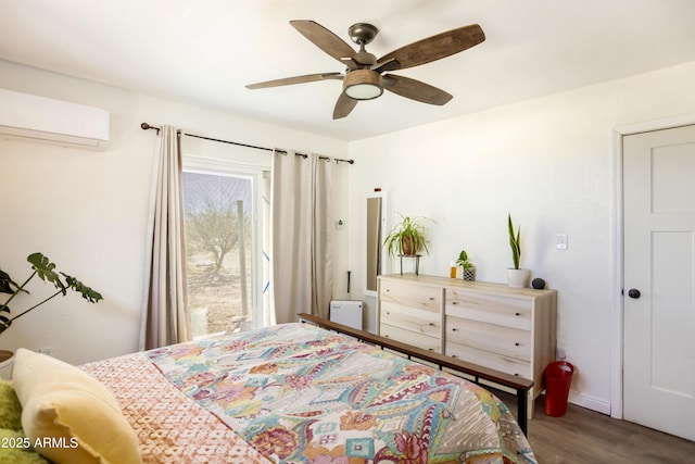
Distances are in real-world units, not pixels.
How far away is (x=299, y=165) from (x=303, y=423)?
3066mm

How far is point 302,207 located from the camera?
3.84 metres

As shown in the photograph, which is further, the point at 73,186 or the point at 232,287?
the point at 232,287

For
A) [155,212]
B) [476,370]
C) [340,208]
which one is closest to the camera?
[476,370]

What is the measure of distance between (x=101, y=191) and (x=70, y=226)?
0.33 m

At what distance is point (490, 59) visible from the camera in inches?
87.4

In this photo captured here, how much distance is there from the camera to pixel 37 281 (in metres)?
2.45

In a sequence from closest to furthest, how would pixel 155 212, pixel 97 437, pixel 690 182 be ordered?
pixel 97 437 → pixel 690 182 → pixel 155 212

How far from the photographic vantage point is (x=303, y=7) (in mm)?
1732

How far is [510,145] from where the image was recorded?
10.0 ft

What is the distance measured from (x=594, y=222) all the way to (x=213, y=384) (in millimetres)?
2782

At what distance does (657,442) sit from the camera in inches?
87.1

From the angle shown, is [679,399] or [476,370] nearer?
[476,370]

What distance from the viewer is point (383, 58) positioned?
67.7 inches

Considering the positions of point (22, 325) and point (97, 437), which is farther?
point (22, 325)

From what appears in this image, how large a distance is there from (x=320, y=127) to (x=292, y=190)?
755mm

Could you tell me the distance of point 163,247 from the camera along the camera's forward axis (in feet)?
9.32

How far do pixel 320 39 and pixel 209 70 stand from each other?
1.22m

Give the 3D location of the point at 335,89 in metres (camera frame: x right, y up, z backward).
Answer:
(-0.10, 1.13, -2.75)

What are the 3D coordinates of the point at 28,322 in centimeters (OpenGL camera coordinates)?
(-223, -63, -242)

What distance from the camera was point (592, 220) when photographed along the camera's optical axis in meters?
2.62

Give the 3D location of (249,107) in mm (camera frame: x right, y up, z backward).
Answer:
(-899, 1142, -3162)

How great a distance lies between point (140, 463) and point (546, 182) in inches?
122
